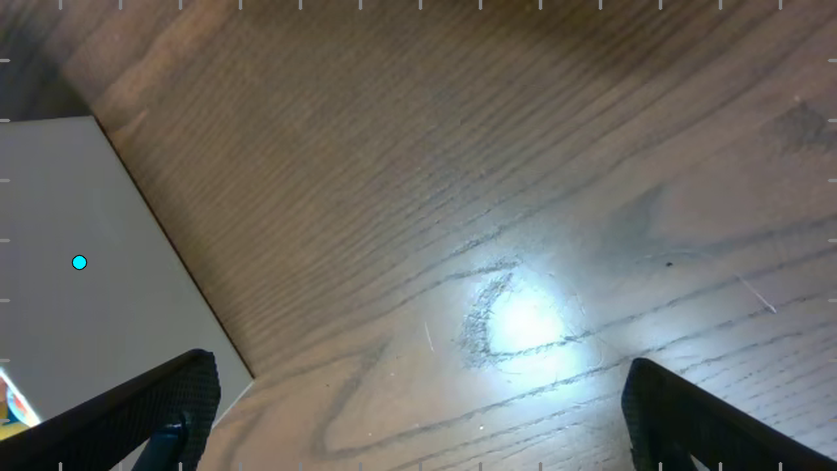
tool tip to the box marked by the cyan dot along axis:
0.106 metres
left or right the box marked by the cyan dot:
Left
